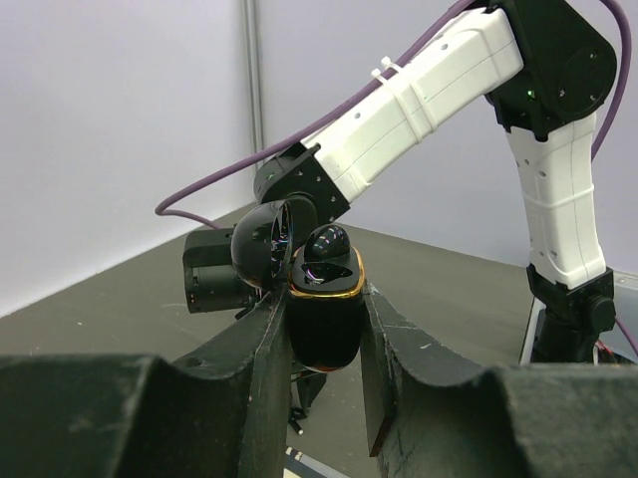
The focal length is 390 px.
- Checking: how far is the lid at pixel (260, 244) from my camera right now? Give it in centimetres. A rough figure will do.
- About 11 centimetres from the camera.
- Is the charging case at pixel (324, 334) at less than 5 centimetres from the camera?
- no
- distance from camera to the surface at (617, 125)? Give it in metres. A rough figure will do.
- Somewhere near 0.65 metres.
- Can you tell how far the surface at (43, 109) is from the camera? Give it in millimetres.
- Roughly 618 millimetres from the viewpoint.
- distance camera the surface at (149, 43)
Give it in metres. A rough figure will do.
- Somewhere near 0.74 metres.
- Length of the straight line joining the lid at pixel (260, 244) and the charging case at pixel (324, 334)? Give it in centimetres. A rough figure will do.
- It comes to 3 centimetres.
